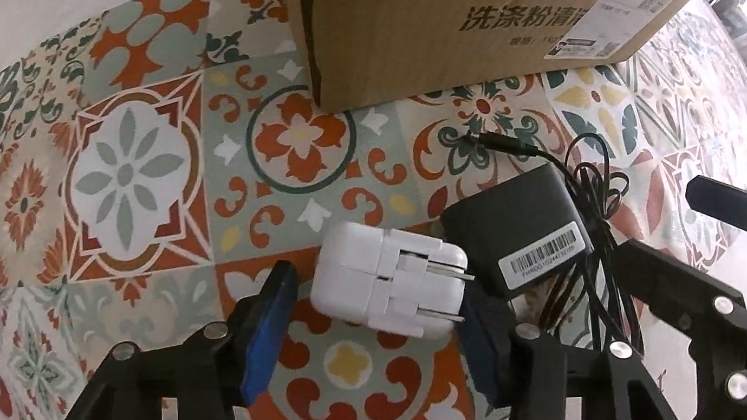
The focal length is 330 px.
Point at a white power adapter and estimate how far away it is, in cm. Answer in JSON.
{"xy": [393, 280], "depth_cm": 8.9}
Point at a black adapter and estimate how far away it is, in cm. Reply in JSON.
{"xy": [523, 230], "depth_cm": 11.2}
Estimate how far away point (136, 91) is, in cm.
14.7
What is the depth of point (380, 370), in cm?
12.0
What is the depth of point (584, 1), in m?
0.10
